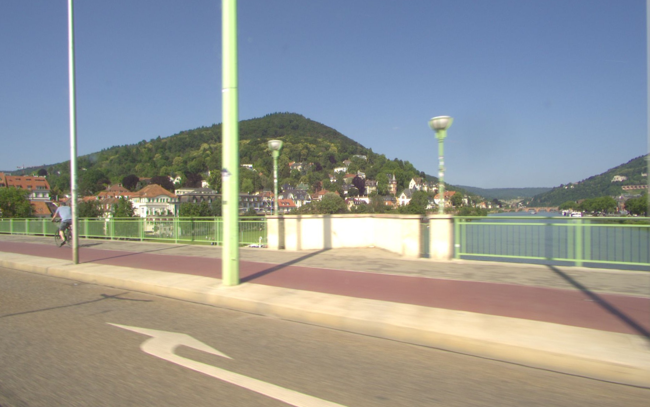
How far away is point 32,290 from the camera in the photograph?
7.16 metres

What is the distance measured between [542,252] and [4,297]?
10.9m

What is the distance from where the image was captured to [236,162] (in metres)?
6.72

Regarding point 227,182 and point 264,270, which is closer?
point 227,182

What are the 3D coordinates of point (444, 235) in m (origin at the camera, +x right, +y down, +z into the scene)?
(2.97, 0.78, 9.09)

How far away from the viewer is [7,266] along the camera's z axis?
10646mm

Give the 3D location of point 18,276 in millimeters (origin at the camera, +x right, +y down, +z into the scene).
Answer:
(-7721, 1754, 8903)

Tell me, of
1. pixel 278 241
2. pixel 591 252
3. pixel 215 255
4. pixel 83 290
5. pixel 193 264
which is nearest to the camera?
pixel 83 290

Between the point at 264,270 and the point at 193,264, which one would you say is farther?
the point at 193,264

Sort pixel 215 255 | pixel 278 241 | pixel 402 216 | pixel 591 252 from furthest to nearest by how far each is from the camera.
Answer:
pixel 278 241, pixel 215 255, pixel 402 216, pixel 591 252

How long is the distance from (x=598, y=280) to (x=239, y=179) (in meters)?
6.82

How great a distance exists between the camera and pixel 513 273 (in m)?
7.36

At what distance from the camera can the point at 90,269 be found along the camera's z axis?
8.62 metres

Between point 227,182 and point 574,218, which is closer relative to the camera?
point 227,182

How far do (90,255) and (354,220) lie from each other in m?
8.40

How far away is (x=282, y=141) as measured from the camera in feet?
39.9

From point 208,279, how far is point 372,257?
14.4 ft

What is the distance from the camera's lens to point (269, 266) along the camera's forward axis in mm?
8549

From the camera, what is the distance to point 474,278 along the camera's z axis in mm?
6864

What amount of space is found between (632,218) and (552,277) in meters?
2.21

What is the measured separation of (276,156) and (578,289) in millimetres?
8879

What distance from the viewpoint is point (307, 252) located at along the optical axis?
1096 centimetres

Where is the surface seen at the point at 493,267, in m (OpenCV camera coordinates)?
(3.66, 1.34, 7.93)
